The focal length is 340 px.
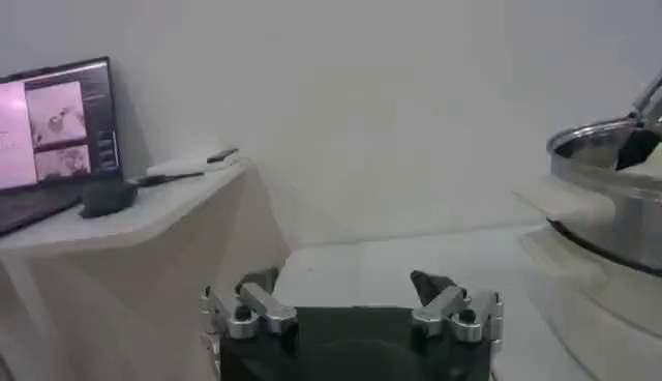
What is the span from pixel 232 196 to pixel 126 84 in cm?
31.2

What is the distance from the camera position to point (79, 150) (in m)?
0.68

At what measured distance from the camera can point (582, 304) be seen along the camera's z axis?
1.066ft

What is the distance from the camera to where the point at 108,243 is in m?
0.38

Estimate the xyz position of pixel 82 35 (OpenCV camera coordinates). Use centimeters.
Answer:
(-49.6, -31.3, 68.1)

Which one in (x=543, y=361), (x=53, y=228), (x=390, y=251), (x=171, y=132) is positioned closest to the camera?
(x=543, y=361)

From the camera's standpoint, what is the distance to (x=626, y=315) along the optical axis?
0.28 meters

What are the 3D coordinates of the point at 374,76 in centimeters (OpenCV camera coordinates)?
(8.4, -21.0, 62.3)

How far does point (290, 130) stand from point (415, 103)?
0.24 metres

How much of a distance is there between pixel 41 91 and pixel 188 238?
16.46 inches

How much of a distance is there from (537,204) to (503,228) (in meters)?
0.40

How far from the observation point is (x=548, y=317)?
420 mm

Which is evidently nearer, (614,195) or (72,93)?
(614,195)

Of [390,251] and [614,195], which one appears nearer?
[614,195]

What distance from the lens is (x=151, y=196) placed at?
1.705ft

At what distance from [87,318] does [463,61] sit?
42.39 inches

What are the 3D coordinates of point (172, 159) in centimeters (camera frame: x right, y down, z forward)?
(-33.4, -6.6, 72.4)

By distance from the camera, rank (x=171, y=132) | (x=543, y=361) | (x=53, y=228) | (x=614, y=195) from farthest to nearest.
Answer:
(x=171, y=132), (x=53, y=228), (x=543, y=361), (x=614, y=195)

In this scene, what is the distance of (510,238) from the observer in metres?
0.61

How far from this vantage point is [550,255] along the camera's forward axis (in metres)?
0.32

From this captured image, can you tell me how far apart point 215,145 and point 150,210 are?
28.8 centimetres

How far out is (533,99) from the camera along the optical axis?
59.3cm

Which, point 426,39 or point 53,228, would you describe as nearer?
point 53,228
